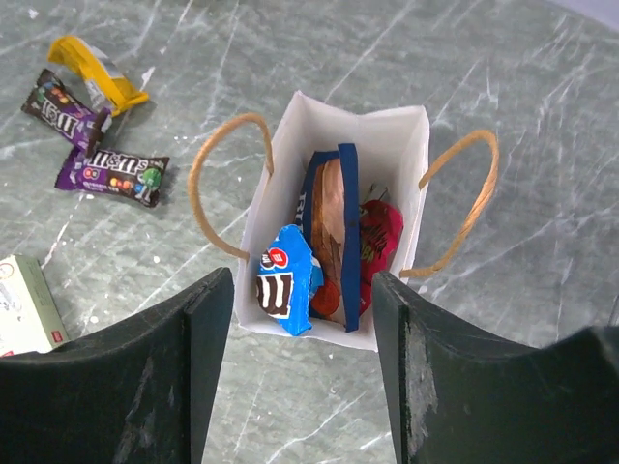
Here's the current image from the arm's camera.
Question: Current distance from fingertips to the blue packet seen at (327, 207)?
Answer: 0.136m

Question: Approach-axis distance from fingertips to the purple packet seen at (50, 101), please.
Answer: 0.301m

Question: Is the purple packet seen at (50, 101) sitting left or right of the fingertips?
Answer: left

